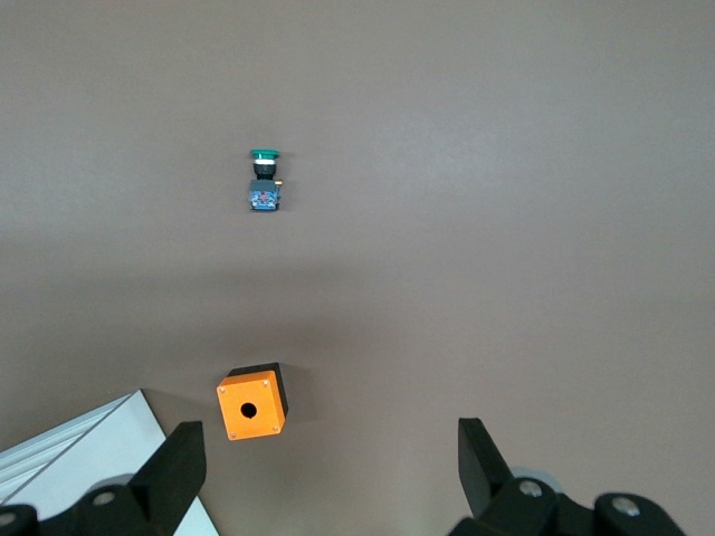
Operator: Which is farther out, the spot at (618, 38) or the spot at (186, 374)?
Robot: the spot at (186, 374)
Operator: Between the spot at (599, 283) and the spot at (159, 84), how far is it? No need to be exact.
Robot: about 66cm
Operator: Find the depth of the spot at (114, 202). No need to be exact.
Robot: about 60cm
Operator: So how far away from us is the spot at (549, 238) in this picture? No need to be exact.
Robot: about 59cm
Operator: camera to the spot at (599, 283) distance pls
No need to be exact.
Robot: about 60cm
